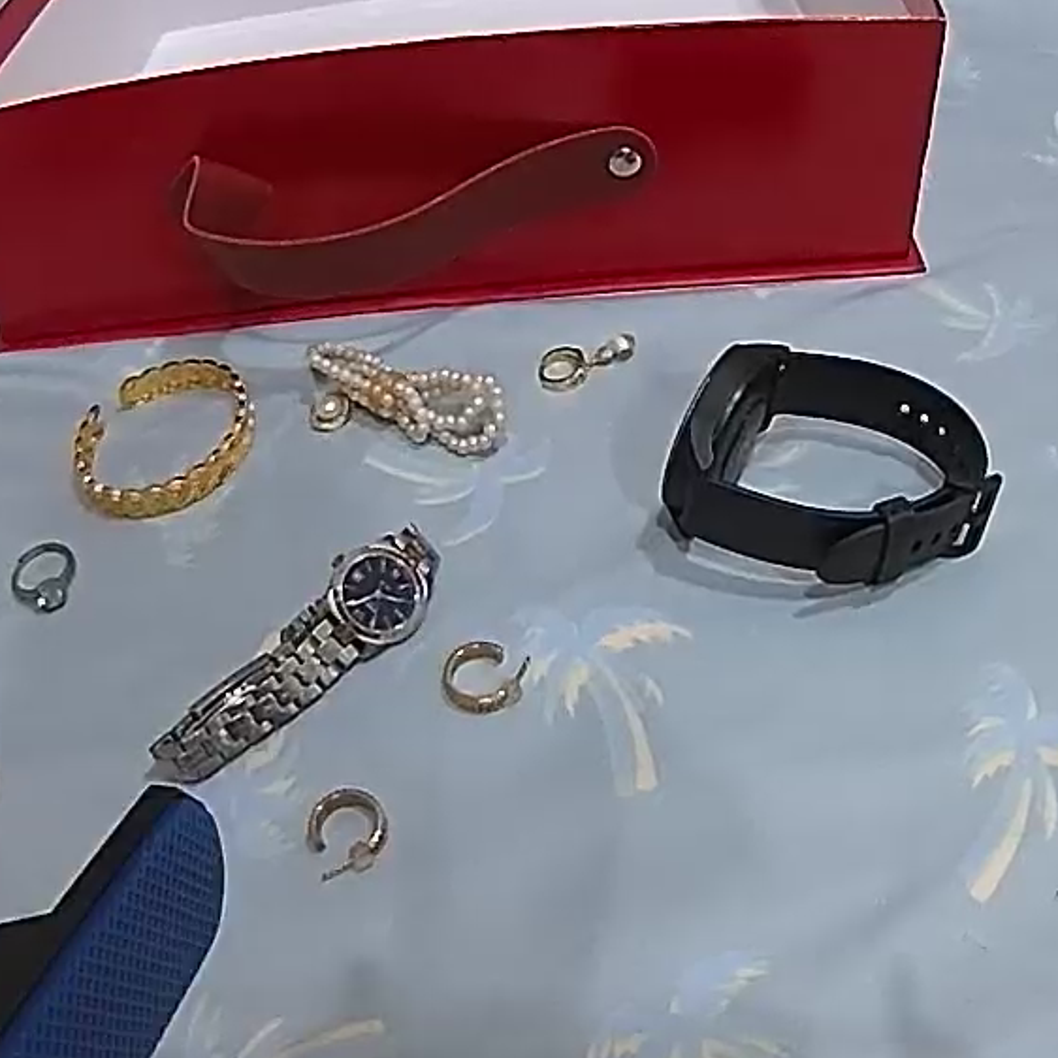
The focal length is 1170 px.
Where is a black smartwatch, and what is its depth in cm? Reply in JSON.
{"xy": [846, 545], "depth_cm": 27.3}
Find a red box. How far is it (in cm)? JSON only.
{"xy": [511, 53], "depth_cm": 31.1}
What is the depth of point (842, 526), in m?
0.273
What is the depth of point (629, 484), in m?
0.314
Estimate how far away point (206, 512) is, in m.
0.306
